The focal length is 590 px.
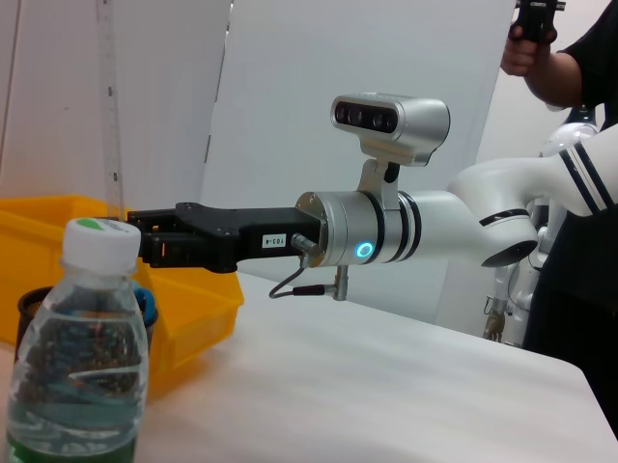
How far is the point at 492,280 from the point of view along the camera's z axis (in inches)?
97.52

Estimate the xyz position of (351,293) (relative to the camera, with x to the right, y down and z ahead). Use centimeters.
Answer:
(7.6, 9.4, 90.7)

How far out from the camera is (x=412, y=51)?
0.84 metres

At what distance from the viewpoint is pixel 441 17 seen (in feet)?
2.70

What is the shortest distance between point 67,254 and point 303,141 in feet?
2.17

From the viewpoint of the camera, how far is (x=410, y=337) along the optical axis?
774 millimetres

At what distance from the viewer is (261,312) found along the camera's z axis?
29.57 inches

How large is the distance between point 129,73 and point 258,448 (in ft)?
1.52

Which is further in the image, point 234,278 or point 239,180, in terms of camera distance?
point 239,180

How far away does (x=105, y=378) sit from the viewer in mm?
260

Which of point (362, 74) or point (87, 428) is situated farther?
point (362, 74)

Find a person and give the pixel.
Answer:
[565,58]

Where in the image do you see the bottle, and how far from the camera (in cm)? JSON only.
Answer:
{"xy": [77, 357], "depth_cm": 25.6}

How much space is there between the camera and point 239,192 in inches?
36.57

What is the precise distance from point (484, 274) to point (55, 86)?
2.22 meters

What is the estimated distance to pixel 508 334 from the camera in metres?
2.36

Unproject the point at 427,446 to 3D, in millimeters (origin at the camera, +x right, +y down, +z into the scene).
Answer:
(104, 179, 496)

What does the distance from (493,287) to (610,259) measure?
4.829ft

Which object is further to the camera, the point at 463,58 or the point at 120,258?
the point at 463,58
